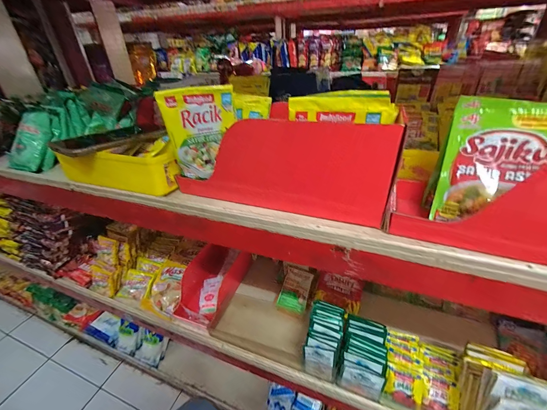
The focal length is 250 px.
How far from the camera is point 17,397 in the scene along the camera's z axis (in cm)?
92.4

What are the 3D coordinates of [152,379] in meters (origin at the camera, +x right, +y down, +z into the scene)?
(-0.470, 0.678, 0.962)

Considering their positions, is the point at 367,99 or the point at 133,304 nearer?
the point at 367,99

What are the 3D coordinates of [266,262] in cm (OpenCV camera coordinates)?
(-2.6, 21.6, 92.4)

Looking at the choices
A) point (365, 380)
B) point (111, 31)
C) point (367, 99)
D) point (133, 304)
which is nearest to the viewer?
point (367, 99)

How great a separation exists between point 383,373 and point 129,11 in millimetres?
2375

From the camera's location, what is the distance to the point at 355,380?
0.470m

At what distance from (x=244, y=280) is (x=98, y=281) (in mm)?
438

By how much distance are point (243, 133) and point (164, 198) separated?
170 millimetres

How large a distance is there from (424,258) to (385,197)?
3.01 inches

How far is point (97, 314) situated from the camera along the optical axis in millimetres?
1058

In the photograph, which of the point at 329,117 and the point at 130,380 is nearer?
the point at 329,117

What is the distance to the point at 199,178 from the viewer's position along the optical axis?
14.65 inches

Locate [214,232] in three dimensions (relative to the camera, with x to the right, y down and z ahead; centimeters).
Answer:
(-9.9, 4.6, 41.6)

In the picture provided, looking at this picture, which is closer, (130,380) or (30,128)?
(30,128)

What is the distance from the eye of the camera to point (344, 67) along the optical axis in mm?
1634

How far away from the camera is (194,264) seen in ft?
2.252

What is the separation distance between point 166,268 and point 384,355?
0.608m

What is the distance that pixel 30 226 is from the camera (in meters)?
0.741

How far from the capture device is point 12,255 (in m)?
0.852

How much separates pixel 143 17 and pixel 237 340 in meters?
2.379

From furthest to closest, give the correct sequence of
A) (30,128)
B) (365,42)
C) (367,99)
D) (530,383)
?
(365,42) > (30,128) > (530,383) > (367,99)

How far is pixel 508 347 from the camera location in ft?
1.774
